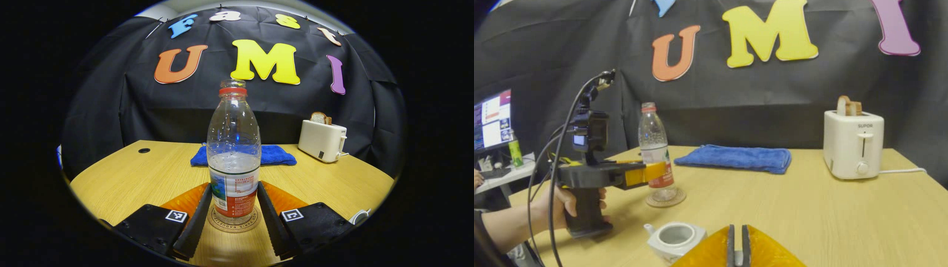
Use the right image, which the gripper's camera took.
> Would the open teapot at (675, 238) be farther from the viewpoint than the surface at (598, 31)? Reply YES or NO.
NO
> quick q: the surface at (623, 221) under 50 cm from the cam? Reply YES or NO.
YES
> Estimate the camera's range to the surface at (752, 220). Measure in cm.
29.6 cm
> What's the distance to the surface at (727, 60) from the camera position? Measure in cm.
74.1 cm
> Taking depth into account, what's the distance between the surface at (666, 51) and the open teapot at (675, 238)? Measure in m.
0.979 m
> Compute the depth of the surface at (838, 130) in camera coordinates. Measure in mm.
369 mm
